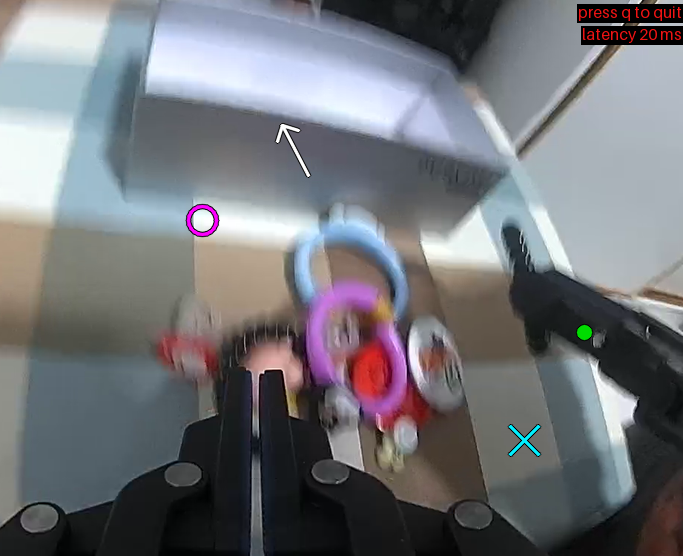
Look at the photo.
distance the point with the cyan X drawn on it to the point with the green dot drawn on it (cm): 11.0
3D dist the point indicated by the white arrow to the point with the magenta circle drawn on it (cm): 6.8
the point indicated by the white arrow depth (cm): 16.7
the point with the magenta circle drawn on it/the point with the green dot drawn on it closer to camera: point with the green dot drawn on it
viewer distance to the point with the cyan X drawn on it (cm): 23.0
